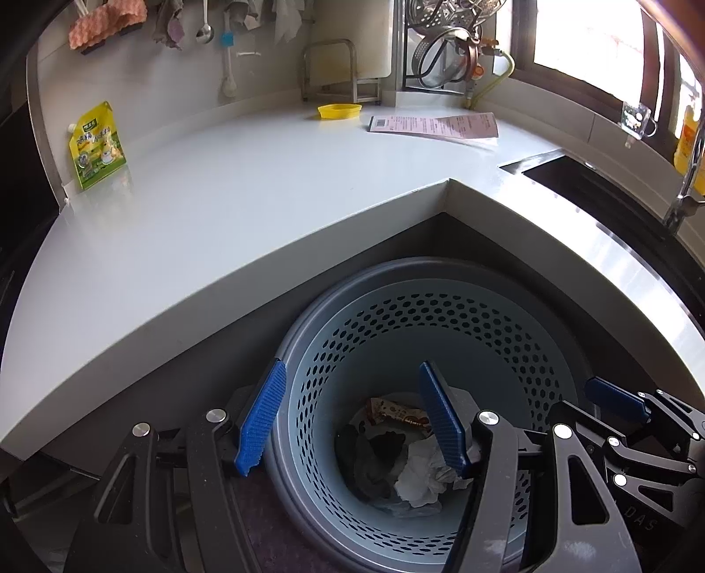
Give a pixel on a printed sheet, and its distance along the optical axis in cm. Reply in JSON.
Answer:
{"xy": [436, 125], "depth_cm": 32.1}

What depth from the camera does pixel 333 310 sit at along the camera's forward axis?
21.7cm

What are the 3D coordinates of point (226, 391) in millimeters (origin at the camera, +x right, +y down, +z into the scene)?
(-103, 79, 193)

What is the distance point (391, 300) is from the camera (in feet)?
0.84

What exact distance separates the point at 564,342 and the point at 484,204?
144 mm

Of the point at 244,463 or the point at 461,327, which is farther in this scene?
the point at 461,327

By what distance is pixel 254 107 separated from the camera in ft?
1.74

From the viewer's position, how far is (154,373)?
0.14m

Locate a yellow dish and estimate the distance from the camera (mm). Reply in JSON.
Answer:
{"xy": [339, 111], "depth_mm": 378}

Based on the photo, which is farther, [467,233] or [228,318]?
[467,233]

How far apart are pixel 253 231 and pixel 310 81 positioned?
2.096 ft

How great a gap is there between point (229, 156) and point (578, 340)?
42.8 cm

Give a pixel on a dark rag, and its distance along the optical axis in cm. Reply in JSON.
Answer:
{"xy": [370, 458], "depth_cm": 29.6}

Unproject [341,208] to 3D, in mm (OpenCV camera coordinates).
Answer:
(-8, -59, 178)

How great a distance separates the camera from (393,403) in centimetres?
38.7

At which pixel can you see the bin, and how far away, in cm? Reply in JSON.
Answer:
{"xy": [506, 317], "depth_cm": 24.1}

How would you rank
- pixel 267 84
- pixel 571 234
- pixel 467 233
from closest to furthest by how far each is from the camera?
pixel 571 234 < pixel 467 233 < pixel 267 84

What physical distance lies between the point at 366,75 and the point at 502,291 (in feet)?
1.61

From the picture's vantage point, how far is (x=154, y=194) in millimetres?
227

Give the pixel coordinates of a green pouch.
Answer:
[97,145]

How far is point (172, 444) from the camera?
6.0 centimetres

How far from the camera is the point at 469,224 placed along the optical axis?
23.0 cm
